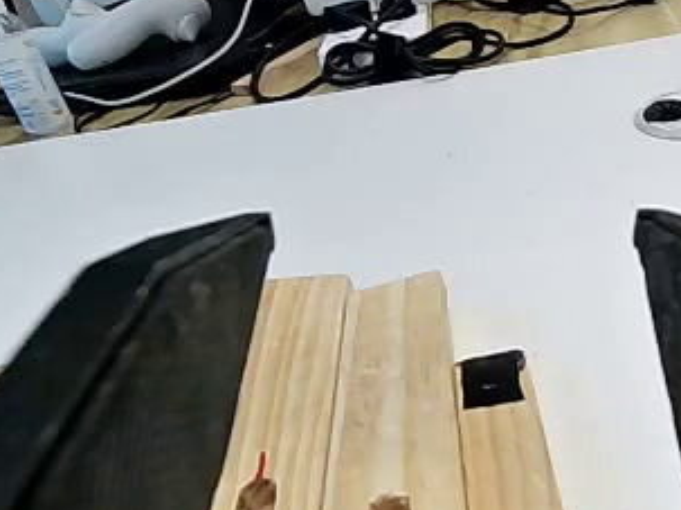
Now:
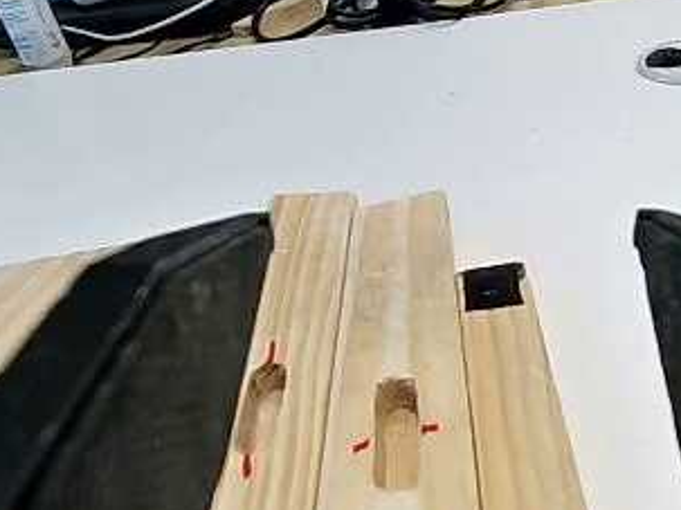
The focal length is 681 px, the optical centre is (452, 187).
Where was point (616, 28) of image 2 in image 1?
[613, 78]
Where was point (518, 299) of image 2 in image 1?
[518, 394]
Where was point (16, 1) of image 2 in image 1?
[18, 71]
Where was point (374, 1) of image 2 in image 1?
[370, 57]
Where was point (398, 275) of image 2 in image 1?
[393, 371]
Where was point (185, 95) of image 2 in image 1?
[183, 162]
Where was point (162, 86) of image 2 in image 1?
[161, 153]
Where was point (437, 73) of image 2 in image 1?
[434, 132]
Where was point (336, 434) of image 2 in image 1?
out of view
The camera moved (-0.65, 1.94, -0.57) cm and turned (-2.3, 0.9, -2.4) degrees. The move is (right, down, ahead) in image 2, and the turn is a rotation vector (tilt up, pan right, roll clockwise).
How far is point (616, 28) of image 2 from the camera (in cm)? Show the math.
In image 1: (613, 78)
Lens distortion: small
With the camera's turn undone = (613, 78) rotated by (2.3, -0.9, 2.4) degrees = (608, 57)
Disparity in y = 57 − 28 = 29 px
Pixels from centre = 57 − 187 = -130 px
Depth = (focal length × move down − pixels from centre × move ahead) ÷ disparity = (681 × 1.94 − (-130) × (-0.57)) ÷ 29 = (1321.14 − 74.1) ÷ 29 = 1247.04 ÷ 29 = 43.0 cm
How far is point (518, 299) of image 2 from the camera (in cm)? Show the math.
In image 1: (518, 394)
Lens distortion: small
With the camera's turn undone = (518, 394) rotated by (2.3, -0.9, 2.4) degrees = (498, 367)
Disparity in y = 367 − 299 = 68 px
Pixels from centre = 367 − 187 = 180 px
Depth = (focal length × move down − pixels from centre × move ahead) ÷ disparity = (681 × 1.94 − 180 × (-0.57)) ÷ 68 = (1321.14 − (-102.6)) ÷ 68 = 1423.74 ÷ 68 = 20.9 cm
